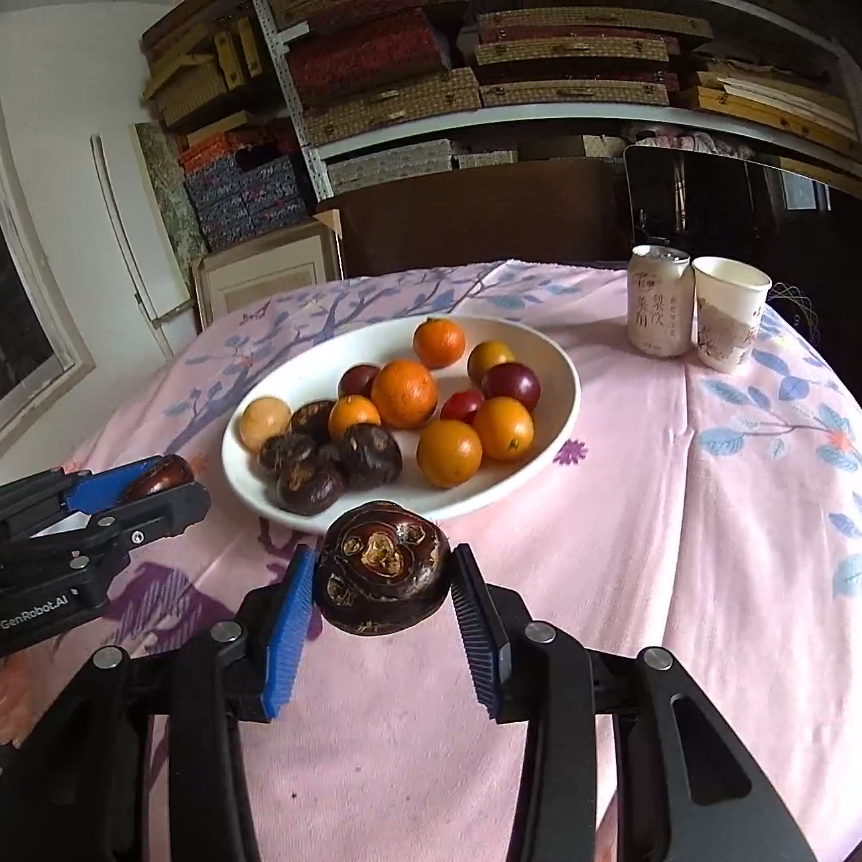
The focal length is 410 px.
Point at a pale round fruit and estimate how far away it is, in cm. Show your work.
Pixel: (266, 417)
Edges: (240, 437), (285, 404)
Span in the image = sqrt((285 - 240)^2 + (437 - 404)^2) = 56 px
Actual span ≈ 4.1 cm
Depth = focal length * actual span / span in the image = 410 * 4.1 / 56 = 30.0 cm
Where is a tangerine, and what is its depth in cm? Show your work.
Pixel: (449, 447)
Edges: (449, 420), (449, 487)
Span in the image = 487 - 420 = 67 px
Actual span ≈ 3.7 cm
Depth = focal length * actual span / span in the image = 410 * 3.7 / 67 = 22.6 cm
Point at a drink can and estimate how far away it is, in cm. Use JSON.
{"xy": [660, 274], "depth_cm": 25.0}
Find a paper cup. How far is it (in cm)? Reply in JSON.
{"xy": [722, 333], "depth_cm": 23.3}
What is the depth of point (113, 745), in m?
0.04
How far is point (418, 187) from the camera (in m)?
1.00
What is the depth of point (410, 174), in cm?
101.8
